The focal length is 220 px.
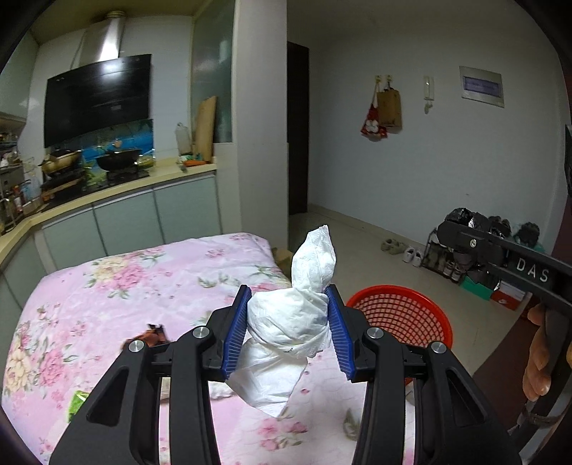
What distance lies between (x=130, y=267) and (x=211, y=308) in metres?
0.251

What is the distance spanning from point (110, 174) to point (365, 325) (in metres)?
1.523

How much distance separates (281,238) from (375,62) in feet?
6.024

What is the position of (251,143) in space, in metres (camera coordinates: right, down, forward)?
(-0.167, -0.465, 1.013)

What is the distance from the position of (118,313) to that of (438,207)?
6.729ft

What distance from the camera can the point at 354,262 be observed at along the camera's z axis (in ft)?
5.496

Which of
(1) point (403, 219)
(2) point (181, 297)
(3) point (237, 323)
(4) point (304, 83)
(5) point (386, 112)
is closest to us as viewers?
(3) point (237, 323)

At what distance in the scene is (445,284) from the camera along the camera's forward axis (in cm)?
134.0

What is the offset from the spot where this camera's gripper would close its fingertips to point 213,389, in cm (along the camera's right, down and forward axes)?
(-8.4, 14.5, 7.5)

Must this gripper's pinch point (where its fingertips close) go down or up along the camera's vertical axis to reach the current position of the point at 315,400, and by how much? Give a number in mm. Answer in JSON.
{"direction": "down", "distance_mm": 144}

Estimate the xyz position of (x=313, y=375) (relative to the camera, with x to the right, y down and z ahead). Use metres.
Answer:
(0.033, 0.165, 0.224)

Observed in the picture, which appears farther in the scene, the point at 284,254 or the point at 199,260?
the point at 284,254

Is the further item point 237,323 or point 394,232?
point 394,232

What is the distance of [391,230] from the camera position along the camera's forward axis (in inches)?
77.56

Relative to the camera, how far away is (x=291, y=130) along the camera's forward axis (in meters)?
2.161

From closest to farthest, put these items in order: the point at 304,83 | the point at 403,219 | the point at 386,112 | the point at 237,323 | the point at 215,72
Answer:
the point at 237,323
the point at 215,72
the point at 386,112
the point at 403,219
the point at 304,83

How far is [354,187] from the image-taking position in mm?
2156

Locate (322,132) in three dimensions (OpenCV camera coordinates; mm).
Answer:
(406, -1148, 2200)

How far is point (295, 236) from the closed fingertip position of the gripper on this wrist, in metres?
1.963

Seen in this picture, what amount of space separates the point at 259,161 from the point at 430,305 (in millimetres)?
989

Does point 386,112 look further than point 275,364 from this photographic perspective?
Yes

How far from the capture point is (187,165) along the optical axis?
46.17 inches

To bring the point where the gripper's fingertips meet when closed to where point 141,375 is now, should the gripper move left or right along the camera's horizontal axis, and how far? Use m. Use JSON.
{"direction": "left", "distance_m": 0.045}

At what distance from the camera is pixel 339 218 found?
2.402 m

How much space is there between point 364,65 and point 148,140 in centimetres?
199.7

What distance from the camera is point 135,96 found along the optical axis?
3.318ft

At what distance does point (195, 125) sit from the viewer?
1.368 meters
